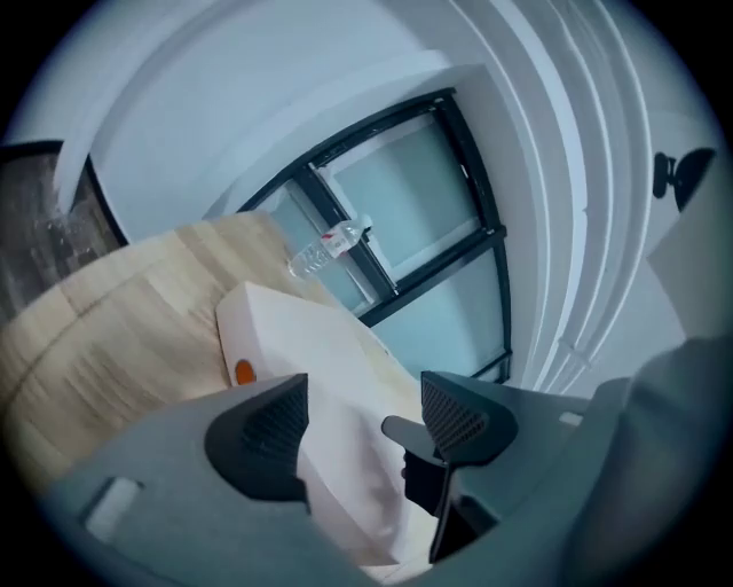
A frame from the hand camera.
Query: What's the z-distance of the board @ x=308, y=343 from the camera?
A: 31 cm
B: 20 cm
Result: B
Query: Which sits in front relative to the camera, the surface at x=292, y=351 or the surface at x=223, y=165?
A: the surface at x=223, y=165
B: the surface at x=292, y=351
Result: B
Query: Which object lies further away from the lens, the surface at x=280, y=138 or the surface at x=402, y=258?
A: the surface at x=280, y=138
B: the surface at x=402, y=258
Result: B
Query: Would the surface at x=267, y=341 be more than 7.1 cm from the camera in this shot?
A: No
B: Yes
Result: B
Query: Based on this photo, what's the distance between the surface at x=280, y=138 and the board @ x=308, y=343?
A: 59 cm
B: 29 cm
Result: A
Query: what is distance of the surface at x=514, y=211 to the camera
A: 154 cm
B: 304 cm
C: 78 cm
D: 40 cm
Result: C
